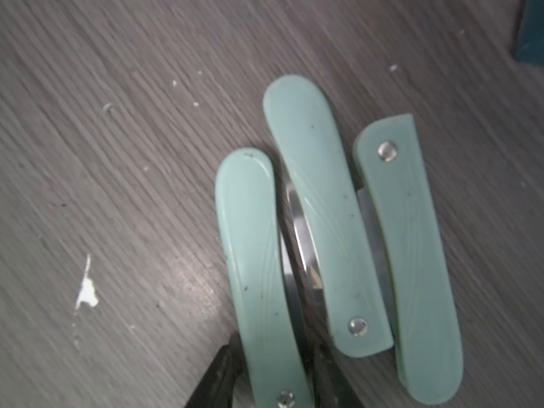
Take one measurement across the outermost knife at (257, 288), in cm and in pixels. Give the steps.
True span ≈ 1.8 cm
Endpoints: (231, 293), (283, 284)
Apparent span = √((283 - 231)² + (293 - 284)²) = 53 px
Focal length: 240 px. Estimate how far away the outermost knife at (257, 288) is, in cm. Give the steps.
Depth = focal length × true span / apparent span = 240 × 1.8 / 53 = 8.2 cm
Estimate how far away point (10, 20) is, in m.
0.094
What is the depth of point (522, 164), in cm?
9.0
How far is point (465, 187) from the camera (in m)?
0.091
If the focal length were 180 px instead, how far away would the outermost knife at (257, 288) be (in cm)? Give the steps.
Depth = focal length × true span / apparent span = 180 × 1.8 / 53 = 6.1 cm
